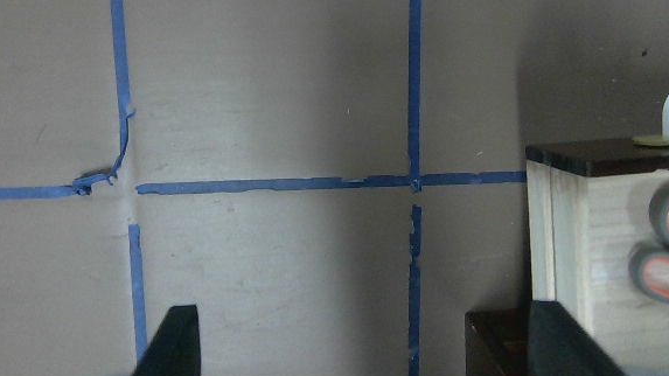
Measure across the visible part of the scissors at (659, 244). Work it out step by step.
Real size ~ 7.2 cm
Endpoints: (659, 189), (659, 300)
Size in the image = 300 - 189 = 111 px
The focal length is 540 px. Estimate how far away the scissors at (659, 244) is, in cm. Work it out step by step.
Distance from the camera = focal length * real size / size in the image = 540 * 7.2 / 111 = 35.0 cm
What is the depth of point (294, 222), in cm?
46.6
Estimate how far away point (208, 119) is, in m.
0.45
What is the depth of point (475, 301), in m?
0.48
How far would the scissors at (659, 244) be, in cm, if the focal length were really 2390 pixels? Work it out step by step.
Distance from the camera = focal length * real size / size in the image = 2390 * 7.2 / 111 = 155.0 cm
